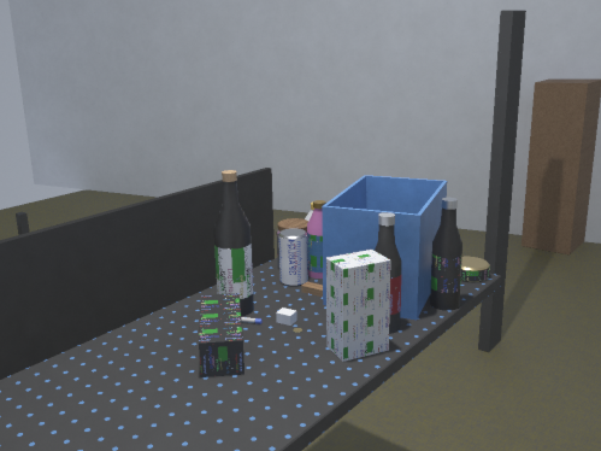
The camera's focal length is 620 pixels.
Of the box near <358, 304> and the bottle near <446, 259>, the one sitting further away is the bottle.
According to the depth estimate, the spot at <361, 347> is 111.8 centimetres from the camera.
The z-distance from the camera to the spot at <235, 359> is 105.9 centimetres.
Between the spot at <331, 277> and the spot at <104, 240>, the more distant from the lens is the spot at <104, 240>.
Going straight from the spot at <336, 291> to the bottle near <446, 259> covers 29.8 centimetres.
